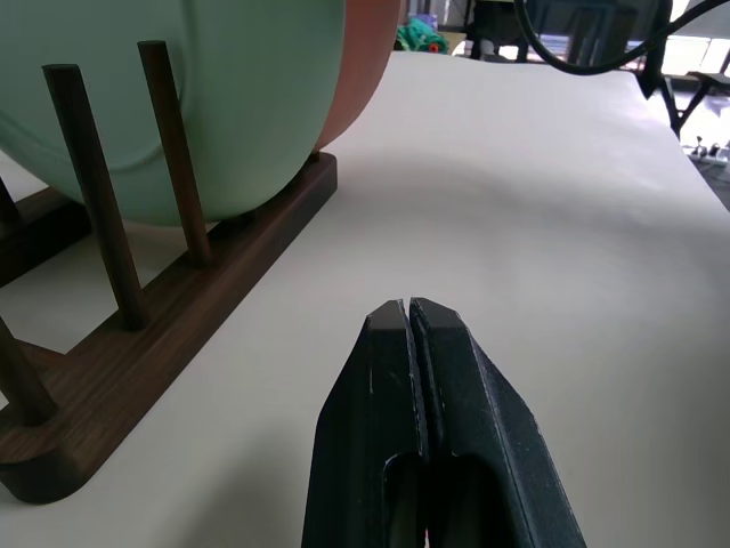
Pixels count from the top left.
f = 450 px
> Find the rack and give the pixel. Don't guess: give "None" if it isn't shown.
(171, 332)
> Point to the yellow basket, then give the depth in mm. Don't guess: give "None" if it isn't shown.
None
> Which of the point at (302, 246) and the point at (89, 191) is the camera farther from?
the point at (302, 246)
